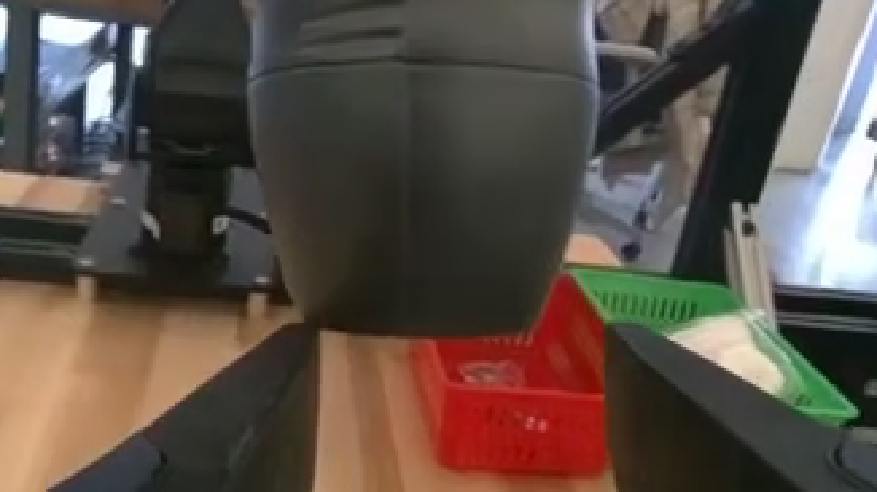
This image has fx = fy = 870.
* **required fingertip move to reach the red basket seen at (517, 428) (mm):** 50 to the right, 195 down, 274 forward
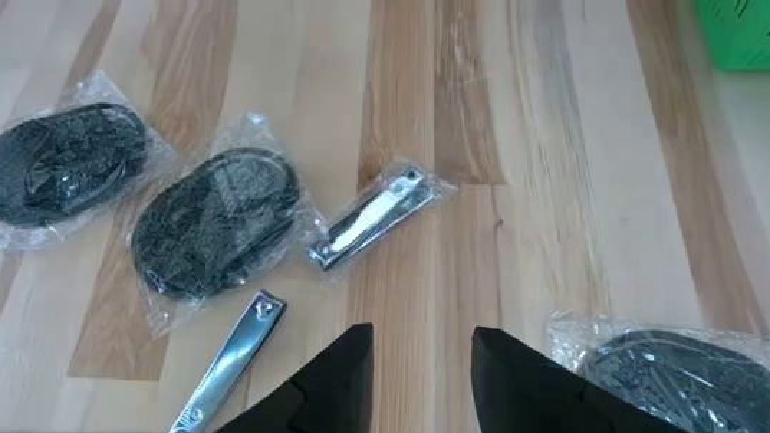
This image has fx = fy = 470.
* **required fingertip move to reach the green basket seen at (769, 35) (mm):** 210 to the right, 83 up, 195 forward
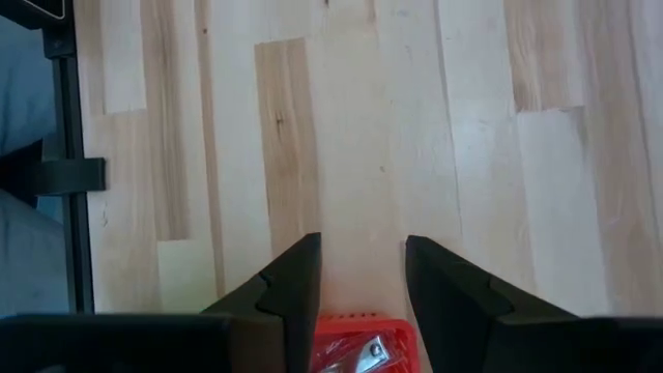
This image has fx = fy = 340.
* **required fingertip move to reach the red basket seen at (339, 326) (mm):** 7 to the left, 78 down, 47 forward
